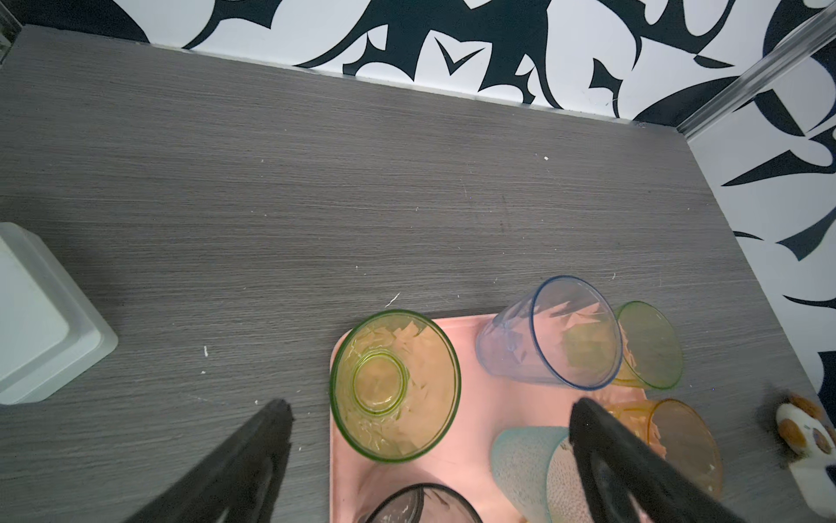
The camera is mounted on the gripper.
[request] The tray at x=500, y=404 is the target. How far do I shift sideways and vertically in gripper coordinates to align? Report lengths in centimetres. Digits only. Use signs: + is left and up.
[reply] (-8.5, -20.9)
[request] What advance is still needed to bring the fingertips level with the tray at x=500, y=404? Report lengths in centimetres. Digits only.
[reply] 16.2
